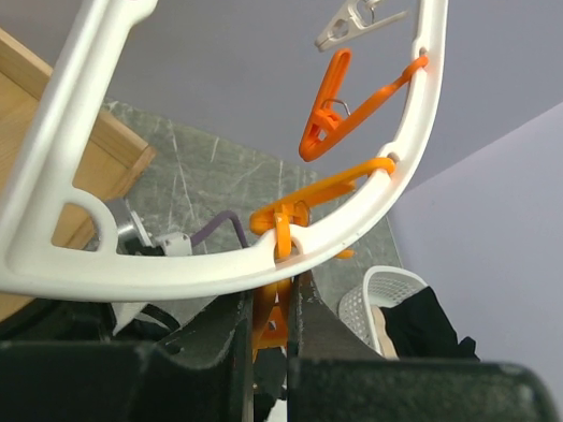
What distance separates pixel (495, 231) from the camera? [mm] A rough figure will do. -> About 875 mm
Is pixel (158, 198) or pixel (128, 261) the nearer one? -> Pixel (128, 261)
how far away is pixel (451, 182) from the camera in this shot
[mm] A rough figure will do. -> About 979 mm
Judging by depth only, is pixel (460, 137) nearer to the viewer than pixel (428, 121)? -> No
How far from pixel (451, 182) is pixel (460, 137)? [mm] A rough figure will do. -> About 128 mm
